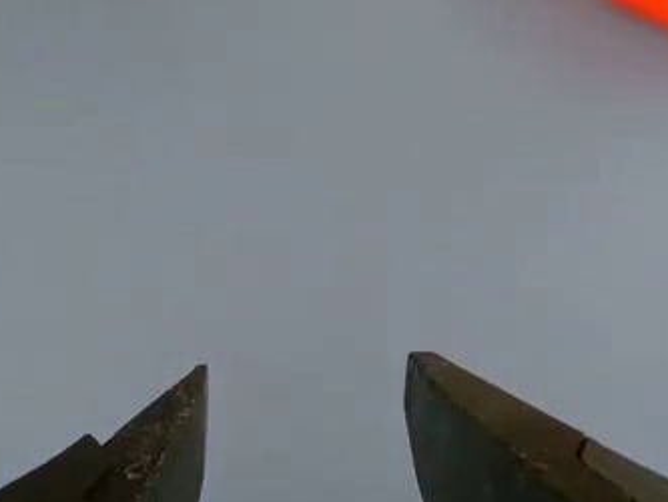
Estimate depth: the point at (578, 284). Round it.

Approximately 8 inches

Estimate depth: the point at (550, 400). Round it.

Approximately 7 inches

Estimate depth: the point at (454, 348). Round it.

Approximately 8 inches

